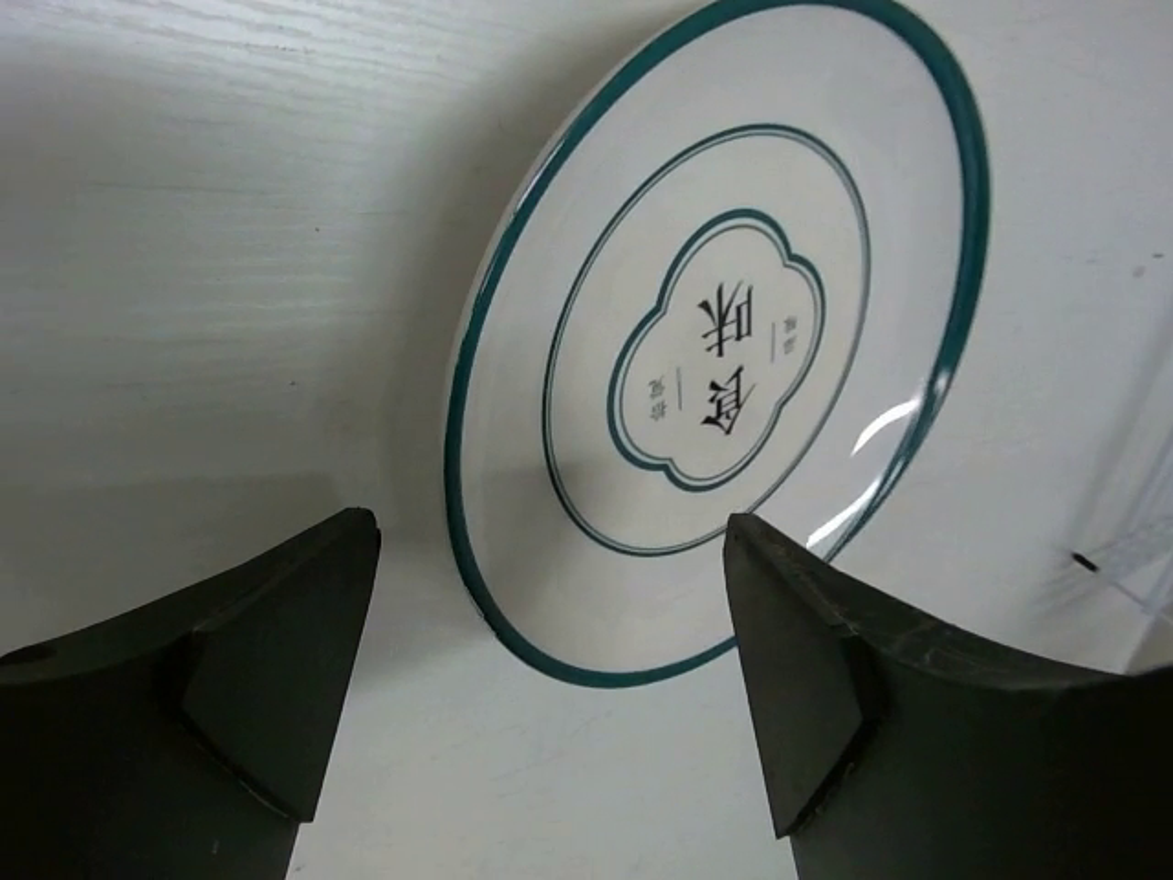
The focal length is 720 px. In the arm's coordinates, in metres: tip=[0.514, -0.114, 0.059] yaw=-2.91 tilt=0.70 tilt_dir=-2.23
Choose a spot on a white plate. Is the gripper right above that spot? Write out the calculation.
White plate: at (723, 303)
Going straight down, the gripper lands at: (475, 463)
Error right in the picture: about 0.077 m
Error up in the picture: about 0.028 m
Picture right, in the arm's axes = (cos(yaw), sin(yaw)) = (cos(-2.91), sin(-2.91)) = (-0.973, -0.230)
Picture up, in the arm's axes = (-sin(yaw), cos(yaw)) = (0.230, -0.973)
Move = error right * picture right + error up * picture up = 0.077 * (-0.973, -0.230) + 0.028 * (0.230, -0.973) = (-0.068, -0.045) m
New position = tip + move = (0.514, -0.114) + (-0.068, -0.045) = (0.446, -0.159) m
Length of the move = sqrt((-0.068)^2 + (-0.045)^2) = 0.082 m
Lined up (within 0.02 m)? 0.082 >= 0.02, so no
